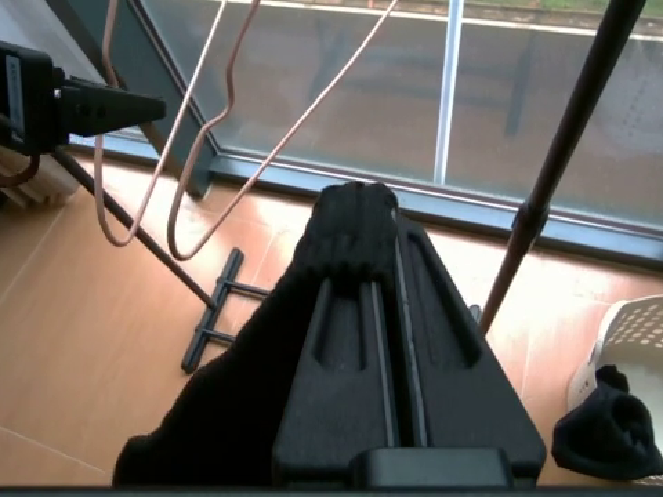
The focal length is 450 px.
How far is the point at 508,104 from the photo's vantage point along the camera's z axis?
100.2 cm

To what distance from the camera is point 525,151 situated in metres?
1.117

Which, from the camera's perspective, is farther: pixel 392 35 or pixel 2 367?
pixel 2 367

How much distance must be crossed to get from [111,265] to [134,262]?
8.3 centimetres

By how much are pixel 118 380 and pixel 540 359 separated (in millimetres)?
1203

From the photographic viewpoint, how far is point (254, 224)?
1.504 m

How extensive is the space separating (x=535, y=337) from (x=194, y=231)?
3.669 ft

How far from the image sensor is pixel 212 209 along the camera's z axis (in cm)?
156.5

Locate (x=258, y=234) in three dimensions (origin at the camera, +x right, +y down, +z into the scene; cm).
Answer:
(-23.7, -4.8, 148.4)

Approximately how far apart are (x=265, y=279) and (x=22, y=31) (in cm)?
103.1

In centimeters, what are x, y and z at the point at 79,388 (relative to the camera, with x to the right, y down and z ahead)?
(-74.8, 41.7, 134.2)

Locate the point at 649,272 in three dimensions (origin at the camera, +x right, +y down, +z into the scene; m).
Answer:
(0.899, 0.068, 1.223)

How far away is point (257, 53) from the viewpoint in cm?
112.4

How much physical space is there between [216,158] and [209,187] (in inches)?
4.14

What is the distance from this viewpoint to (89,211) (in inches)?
64.56

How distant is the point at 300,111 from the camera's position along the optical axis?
4.204 feet

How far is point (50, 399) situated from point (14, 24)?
1.112 m

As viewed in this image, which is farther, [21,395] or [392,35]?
[21,395]

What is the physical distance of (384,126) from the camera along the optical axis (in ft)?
3.981

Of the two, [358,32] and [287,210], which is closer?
[358,32]

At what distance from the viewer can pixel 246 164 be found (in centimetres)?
155.5
